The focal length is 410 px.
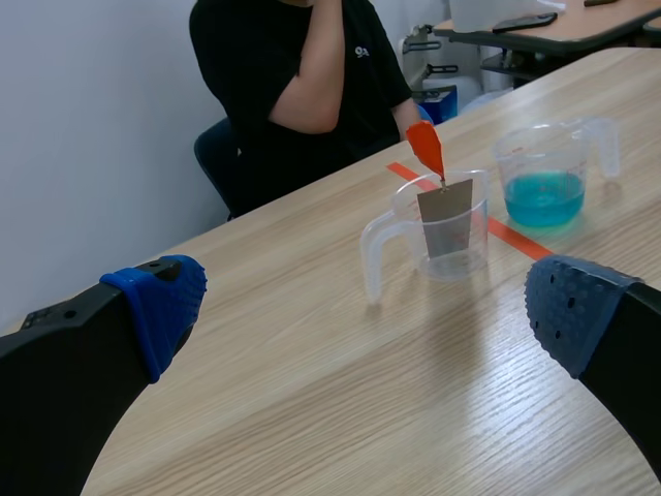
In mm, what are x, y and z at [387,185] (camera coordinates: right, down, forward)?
(82, -108, 620)

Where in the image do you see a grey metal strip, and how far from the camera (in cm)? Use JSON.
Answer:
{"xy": [446, 215], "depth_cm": 36.7}

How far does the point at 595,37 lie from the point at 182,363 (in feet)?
3.588

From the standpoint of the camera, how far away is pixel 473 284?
0.407 metres

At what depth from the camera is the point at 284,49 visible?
68.9 cm

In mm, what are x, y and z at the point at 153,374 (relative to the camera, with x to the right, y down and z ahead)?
(-41, 27, 92)

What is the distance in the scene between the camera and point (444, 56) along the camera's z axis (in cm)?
246.4

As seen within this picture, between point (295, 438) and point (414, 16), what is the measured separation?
1939 millimetres

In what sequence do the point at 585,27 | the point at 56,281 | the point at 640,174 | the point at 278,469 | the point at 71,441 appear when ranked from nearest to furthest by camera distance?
1. the point at 71,441
2. the point at 278,469
3. the point at 640,174
4. the point at 56,281
5. the point at 585,27

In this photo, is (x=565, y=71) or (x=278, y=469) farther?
(x=565, y=71)

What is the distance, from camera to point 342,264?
502mm

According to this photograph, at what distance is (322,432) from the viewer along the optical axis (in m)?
0.331

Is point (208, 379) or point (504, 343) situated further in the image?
point (208, 379)

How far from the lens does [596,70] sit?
0.707 meters

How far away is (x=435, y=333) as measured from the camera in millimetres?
375

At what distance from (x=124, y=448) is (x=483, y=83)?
2720 millimetres

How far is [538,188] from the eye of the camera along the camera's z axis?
410mm

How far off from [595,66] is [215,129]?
741 mm
